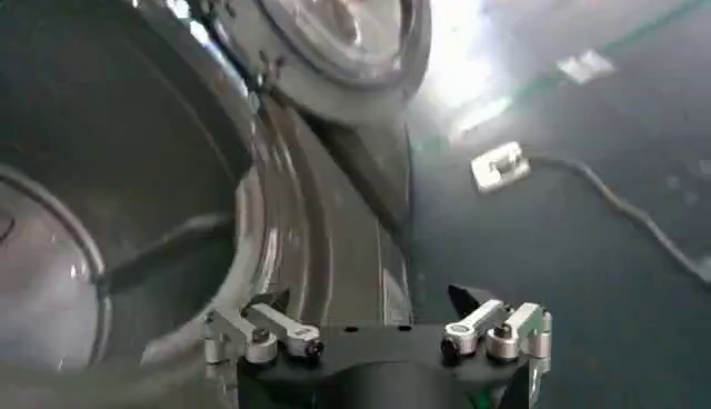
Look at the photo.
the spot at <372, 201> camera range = 73.2 cm
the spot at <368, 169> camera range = 72.5 cm
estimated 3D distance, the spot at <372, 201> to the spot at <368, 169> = 6.4 cm
